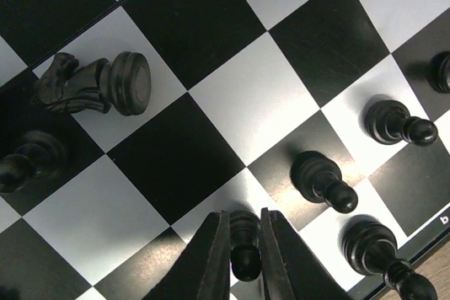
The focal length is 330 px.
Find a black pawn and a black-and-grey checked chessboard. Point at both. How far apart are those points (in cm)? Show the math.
Black pawn: pixel (316, 176), depth ≈ 10.6 cm
Black-and-grey checked chessboard: pixel (272, 16), depth ≈ 10.4 cm
Gap across the image ≈ 5.3 cm
Depth gap = 10.6 - 10.4 = 0.2 cm
Total distance = sqrt(gap across the image^2 + depth gap^2) = sqrt(5.3^2 + 0.2^2) = 5.3 cm
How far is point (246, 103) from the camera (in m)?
0.11
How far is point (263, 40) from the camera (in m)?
0.10
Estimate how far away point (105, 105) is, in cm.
9.0
